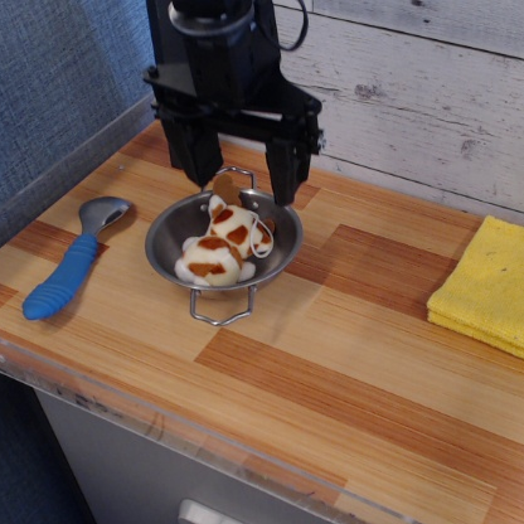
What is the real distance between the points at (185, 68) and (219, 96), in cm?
3.8
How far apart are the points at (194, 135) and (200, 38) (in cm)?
8.0
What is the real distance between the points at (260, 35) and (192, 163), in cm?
8.5
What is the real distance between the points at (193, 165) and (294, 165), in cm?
6.8
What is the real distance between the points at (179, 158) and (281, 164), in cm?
6.8
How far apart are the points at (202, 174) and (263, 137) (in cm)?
5.7
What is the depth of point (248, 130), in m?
0.407
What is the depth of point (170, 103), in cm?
41.5
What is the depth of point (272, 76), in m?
0.402
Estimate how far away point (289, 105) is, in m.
0.385
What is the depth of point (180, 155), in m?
0.430
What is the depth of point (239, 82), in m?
0.378
